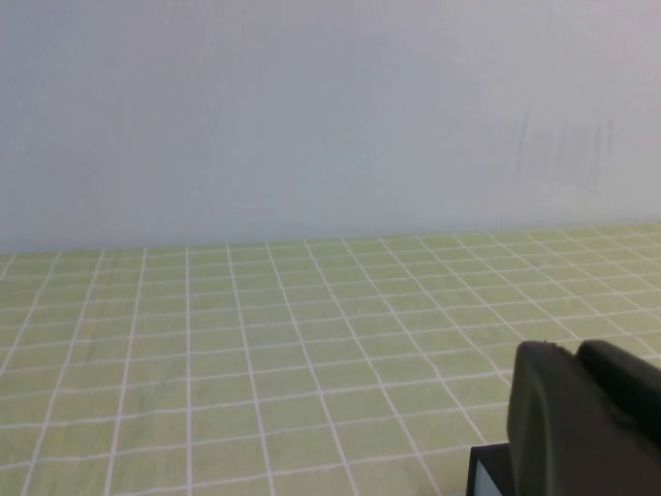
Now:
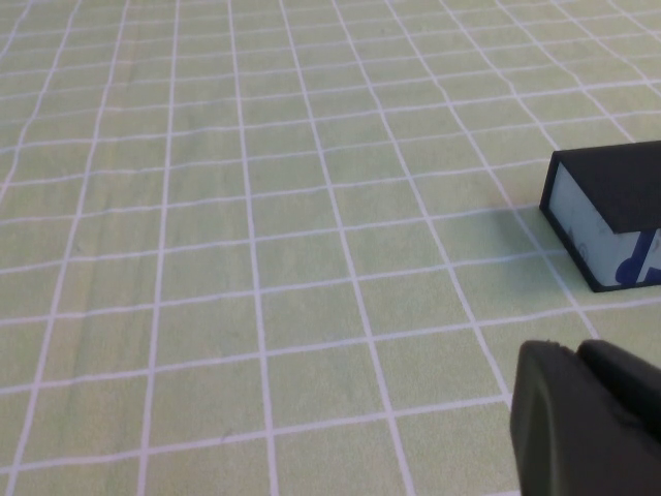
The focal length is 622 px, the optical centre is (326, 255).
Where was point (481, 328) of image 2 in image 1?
out of view
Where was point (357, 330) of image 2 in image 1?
out of view
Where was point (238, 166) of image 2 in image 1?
[182, 452]
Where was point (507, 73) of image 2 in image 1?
[432, 356]
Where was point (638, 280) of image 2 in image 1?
out of view
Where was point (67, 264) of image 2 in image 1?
out of view
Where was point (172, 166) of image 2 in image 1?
[118, 453]
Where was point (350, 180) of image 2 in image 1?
[290, 466]
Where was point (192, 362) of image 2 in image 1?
out of view
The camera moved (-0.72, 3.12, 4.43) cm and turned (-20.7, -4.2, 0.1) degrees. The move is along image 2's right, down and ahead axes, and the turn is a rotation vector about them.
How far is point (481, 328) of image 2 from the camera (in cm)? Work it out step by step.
Match in image 1: out of view, so can't triangulate
Depth by eye ≈ 29.3 cm
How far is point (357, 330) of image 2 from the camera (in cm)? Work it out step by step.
Match in image 1: out of view, so can't triangulate
Depth by eye ≈ 29.6 cm
